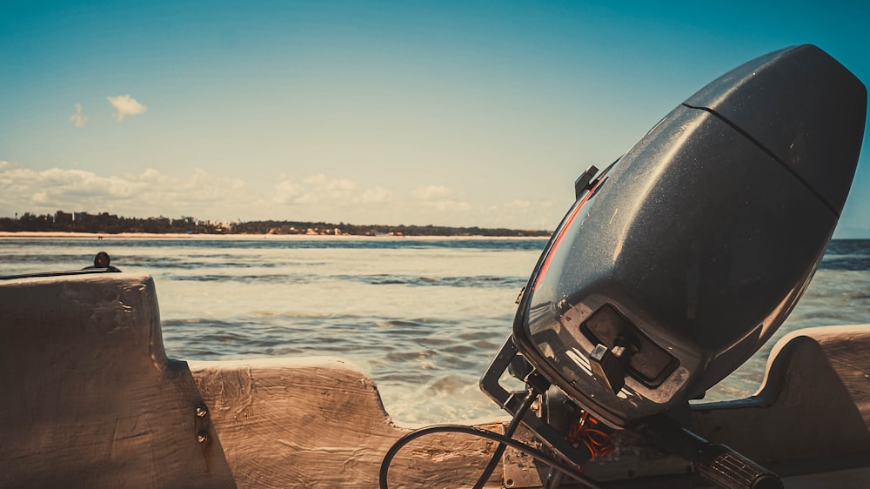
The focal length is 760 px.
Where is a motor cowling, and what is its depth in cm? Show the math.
Location: (696, 238)
Endpoints: (563, 390), (845, 69)
Span in pixels = √((845 - 563)² + (390 - 69)²) = 427 px
Physical span ≈ 48.0 cm
Depth = focal length × physical span / span in pixels = 760 × 48.0 / 427 = 85.4 cm
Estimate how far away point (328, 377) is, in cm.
108.2
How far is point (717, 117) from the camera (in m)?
0.889
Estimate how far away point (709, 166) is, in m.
0.859
